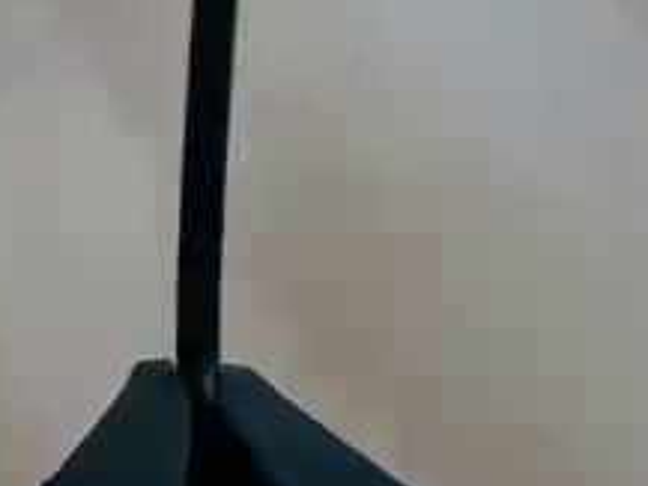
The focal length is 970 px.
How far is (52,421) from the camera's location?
0.175 meters

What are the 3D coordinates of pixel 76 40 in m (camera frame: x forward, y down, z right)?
(0.171, -0.037, -0.045)

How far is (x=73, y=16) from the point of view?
17.1cm

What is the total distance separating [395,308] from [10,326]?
0.071 meters

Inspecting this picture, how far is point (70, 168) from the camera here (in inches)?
6.78

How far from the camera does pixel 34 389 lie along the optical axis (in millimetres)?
175

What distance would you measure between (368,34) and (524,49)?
0.95 inches

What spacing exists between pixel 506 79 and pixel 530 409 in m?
0.053

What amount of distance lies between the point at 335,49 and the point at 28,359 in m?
0.079

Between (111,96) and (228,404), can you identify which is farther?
(111,96)

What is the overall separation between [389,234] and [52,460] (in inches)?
2.94

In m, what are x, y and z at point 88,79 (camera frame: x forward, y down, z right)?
(0.171, -0.030, -0.043)

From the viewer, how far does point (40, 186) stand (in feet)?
0.568

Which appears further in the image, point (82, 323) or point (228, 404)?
point (82, 323)

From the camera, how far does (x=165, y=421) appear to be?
8.7 cm

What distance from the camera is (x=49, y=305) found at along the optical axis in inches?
6.84

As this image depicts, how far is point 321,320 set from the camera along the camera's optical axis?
168 millimetres

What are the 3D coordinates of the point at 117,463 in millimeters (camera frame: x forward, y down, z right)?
(77, 18, -17)

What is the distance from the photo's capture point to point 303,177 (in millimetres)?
167
